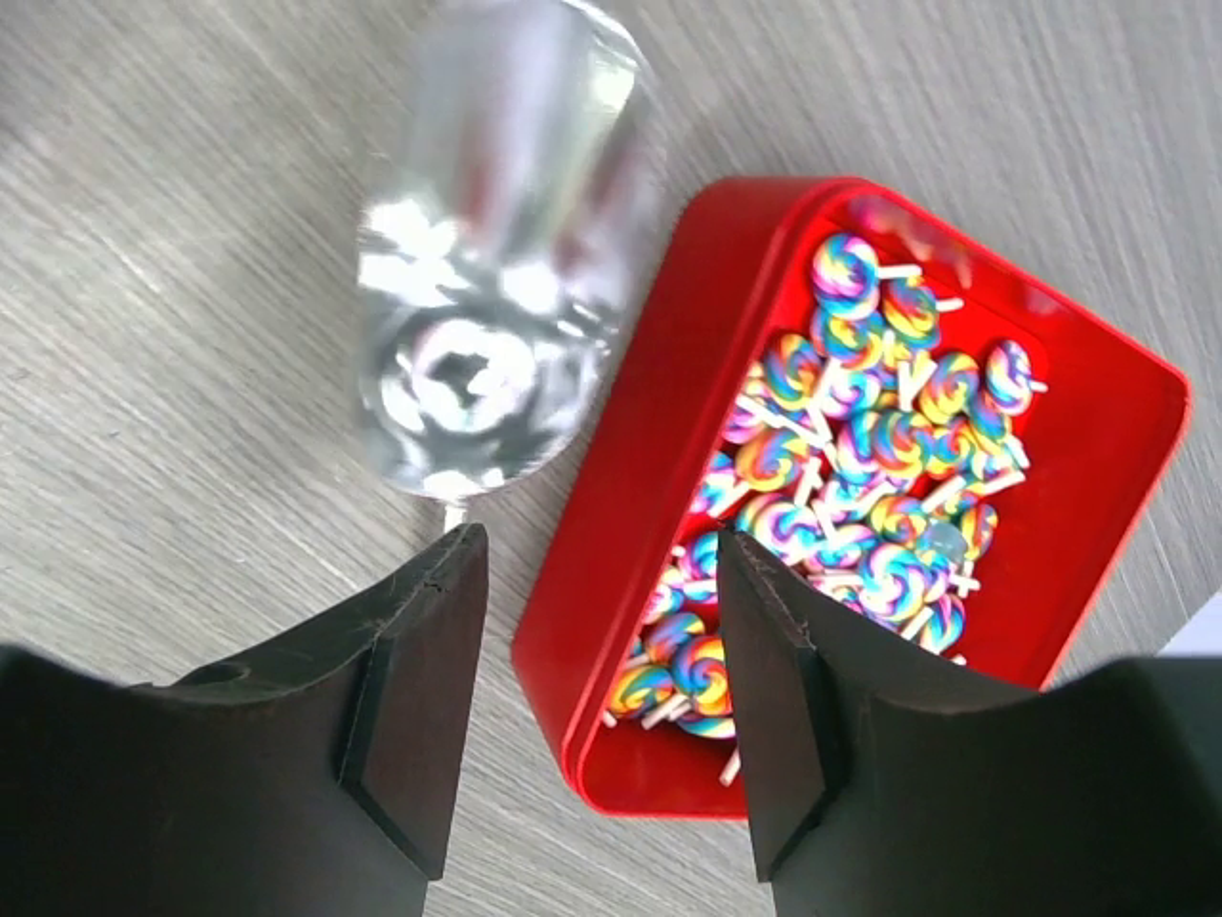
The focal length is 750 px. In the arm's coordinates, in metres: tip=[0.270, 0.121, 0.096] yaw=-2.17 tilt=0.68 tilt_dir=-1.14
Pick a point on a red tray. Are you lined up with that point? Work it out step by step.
Red tray: at (1100, 438)
Where the gripper would land if lowered vertically: (507, 449)
Error right in the picture: about 0.224 m
Error up in the picture: about -0.016 m
Picture right, in the arm's axes = (cos(yaw), sin(yaw)) = (cos(-2.17), sin(-2.17)) = (-0.564, -0.826)
Picture up, in the arm's axes = (-sin(yaw), cos(yaw)) = (0.826, -0.564)
Move = error right * picture right + error up * picture up = 0.224 * (-0.564, -0.826) + (-0.016) * (0.826, -0.564) = (-0.140, -0.176) m
Target = tip + move = (0.270, 0.121) + (-0.140, -0.176) = (0.130, -0.055) m
Length of the move = sqrt((-0.140)^2 + (-0.176)^2) = 0.225 m
Lined up (within 0.02 m)? 0.225 >= 0.02, so no
